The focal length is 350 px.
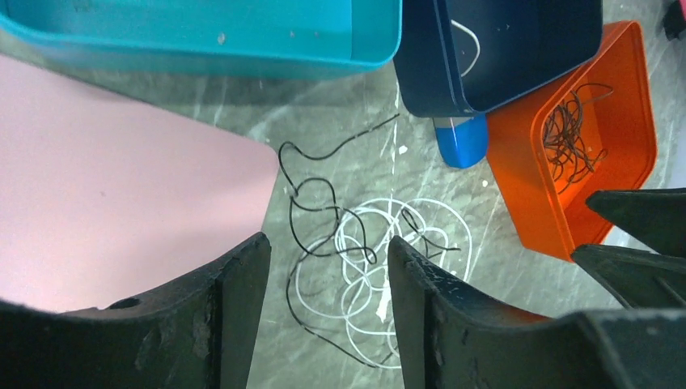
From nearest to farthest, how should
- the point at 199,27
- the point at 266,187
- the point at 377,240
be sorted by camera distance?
the point at 199,27, the point at 266,187, the point at 377,240

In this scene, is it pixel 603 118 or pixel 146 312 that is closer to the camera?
pixel 146 312

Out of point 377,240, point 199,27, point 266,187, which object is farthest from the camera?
point 377,240

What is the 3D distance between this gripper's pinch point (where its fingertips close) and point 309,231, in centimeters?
11.0

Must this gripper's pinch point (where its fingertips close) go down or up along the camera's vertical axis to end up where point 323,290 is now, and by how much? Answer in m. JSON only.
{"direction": "down", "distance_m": 0.056}

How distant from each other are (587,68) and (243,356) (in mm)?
349

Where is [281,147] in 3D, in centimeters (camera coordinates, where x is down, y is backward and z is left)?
(-3.3, -23.4, 4.0)

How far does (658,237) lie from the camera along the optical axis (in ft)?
0.721

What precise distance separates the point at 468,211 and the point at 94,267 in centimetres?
30.3

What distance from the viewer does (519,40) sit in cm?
33.3

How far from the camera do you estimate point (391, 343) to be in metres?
0.321

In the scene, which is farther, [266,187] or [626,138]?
[626,138]

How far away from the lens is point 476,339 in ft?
0.170

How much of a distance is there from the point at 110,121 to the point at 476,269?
0.339 m

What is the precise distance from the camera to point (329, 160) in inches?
10.08

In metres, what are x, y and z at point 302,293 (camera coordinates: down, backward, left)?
(0.073, -0.263, 0.030)

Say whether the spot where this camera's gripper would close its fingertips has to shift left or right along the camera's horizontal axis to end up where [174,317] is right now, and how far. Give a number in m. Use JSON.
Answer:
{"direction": "left", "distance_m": 0.025}

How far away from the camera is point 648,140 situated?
0.397 m

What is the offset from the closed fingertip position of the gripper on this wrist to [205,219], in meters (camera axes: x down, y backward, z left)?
(-0.003, -0.067, 0.078)

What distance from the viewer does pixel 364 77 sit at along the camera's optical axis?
0.258 m

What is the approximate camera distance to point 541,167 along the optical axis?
11.80 inches

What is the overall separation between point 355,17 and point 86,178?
0.191 m

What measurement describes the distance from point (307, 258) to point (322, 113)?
106 mm

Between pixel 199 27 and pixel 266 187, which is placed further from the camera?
pixel 266 187

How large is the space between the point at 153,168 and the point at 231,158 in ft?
0.145

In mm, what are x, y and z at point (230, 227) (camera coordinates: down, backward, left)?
(20, -224, 72)

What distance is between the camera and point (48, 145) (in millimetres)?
173
